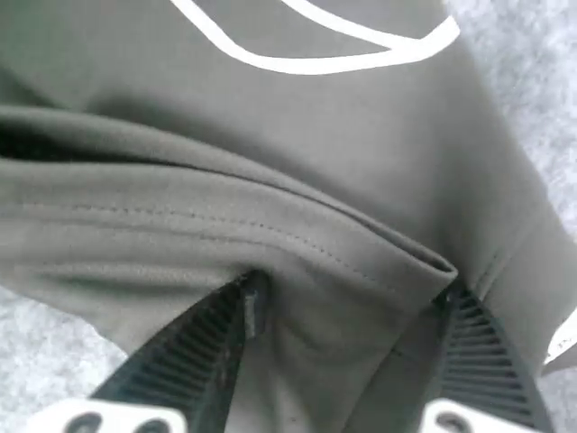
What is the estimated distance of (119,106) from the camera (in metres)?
0.124

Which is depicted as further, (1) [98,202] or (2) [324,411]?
(2) [324,411]

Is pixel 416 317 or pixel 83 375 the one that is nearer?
pixel 83 375

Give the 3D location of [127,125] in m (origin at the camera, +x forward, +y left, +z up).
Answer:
(0.123, 0.051, 0.027)

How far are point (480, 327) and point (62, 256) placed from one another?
13.0 cm

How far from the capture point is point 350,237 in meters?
0.133

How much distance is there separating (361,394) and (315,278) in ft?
0.160

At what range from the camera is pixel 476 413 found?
0.077m

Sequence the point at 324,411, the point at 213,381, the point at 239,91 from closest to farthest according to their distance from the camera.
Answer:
the point at 213,381, the point at 239,91, the point at 324,411

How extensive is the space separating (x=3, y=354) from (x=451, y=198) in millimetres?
145

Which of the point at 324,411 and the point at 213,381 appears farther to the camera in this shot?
the point at 324,411

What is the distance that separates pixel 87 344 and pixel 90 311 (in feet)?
0.043

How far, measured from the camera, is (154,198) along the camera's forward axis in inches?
5.12

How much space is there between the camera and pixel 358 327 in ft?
0.466

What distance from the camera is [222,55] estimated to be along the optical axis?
123 millimetres

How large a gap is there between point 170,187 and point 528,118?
11.5 cm

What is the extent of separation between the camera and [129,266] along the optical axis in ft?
0.437

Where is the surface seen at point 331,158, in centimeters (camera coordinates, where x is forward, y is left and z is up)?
(13.1, -1.1, 1.9)

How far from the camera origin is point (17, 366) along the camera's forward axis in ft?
0.387

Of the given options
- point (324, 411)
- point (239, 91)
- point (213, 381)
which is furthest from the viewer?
point (324, 411)

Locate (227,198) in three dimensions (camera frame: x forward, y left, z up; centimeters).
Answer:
(13.1, 2.2, 0.6)

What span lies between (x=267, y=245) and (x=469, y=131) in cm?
7.5

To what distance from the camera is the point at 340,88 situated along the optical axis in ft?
0.417
